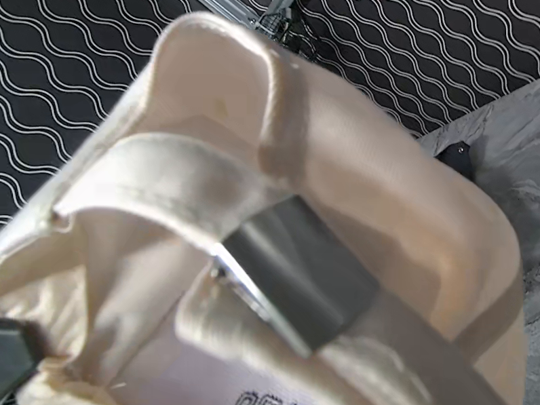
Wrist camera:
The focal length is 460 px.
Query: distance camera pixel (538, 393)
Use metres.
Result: About 0.400 meters.
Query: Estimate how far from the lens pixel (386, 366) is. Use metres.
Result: It's 0.079 meters away.
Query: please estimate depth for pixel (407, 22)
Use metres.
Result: Approximately 0.733 meters.
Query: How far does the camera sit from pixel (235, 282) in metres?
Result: Its depth is about 0.101 meters.
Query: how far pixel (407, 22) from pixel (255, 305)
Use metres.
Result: It comes to 0.749 meters.
